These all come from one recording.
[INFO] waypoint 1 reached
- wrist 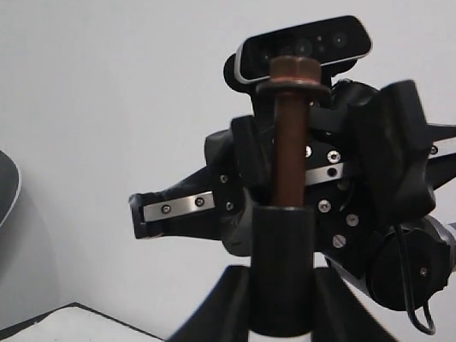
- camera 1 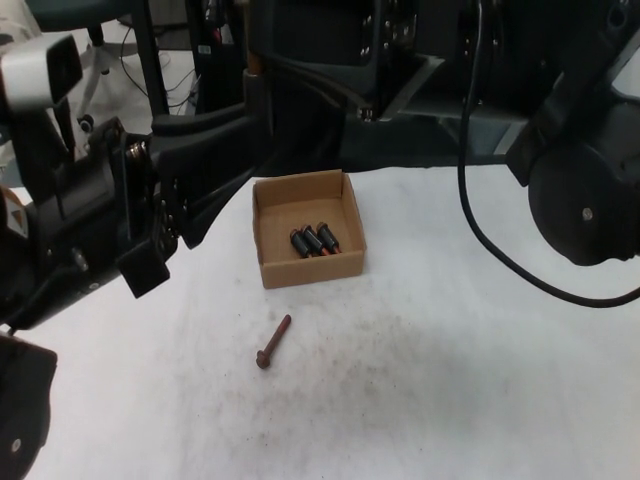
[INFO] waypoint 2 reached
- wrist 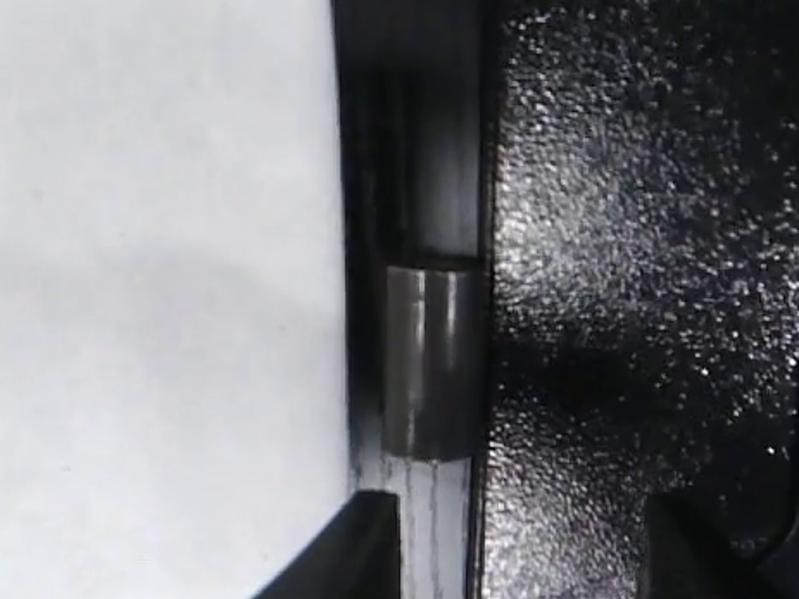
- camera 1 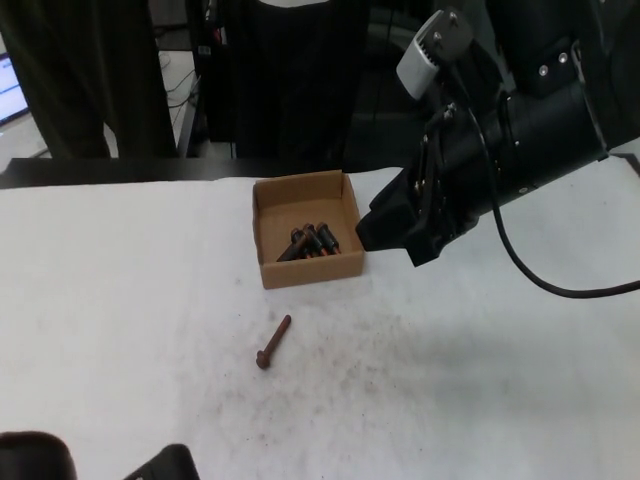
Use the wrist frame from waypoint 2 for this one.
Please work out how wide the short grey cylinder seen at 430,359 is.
Somewhere near 1.7cm.
